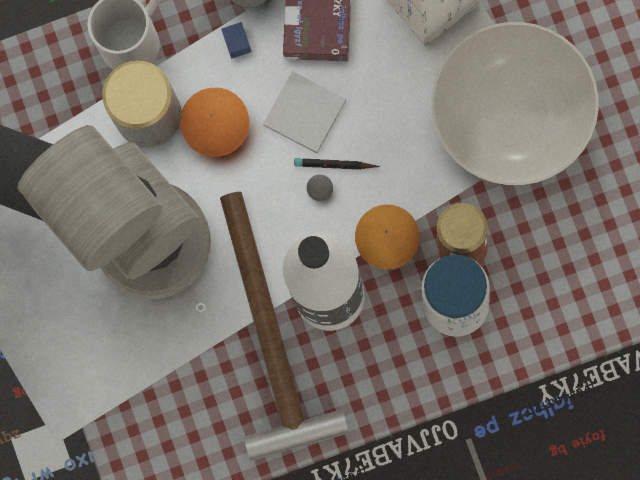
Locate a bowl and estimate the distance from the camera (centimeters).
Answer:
[514, 103], 298.9 centimeters

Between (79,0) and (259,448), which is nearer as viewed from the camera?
(259,448)

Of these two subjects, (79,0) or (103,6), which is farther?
(79,0)

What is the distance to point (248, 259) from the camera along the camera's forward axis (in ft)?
9.70

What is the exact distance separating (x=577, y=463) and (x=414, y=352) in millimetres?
750

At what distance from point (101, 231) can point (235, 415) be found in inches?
17.22

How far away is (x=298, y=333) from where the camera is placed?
2965 millimetres

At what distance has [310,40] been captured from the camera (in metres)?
2.99

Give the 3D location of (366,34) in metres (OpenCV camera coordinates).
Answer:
(0.051, -0.226, 3.016)

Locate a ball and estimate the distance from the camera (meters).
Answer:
(319,187), 2.960 meters

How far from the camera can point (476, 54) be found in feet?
9.76

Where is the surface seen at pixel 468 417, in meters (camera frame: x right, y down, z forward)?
(0.199, 0.237, 3.661)

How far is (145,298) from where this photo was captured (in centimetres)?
297.5

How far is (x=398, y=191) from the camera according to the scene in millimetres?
2984

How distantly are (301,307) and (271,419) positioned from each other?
168 mm

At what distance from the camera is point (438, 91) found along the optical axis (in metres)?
2.95

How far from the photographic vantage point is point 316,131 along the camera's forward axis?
2.99 m

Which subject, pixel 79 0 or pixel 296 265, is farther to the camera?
pixel 79 0

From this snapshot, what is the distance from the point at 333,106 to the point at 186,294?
0.856 ft
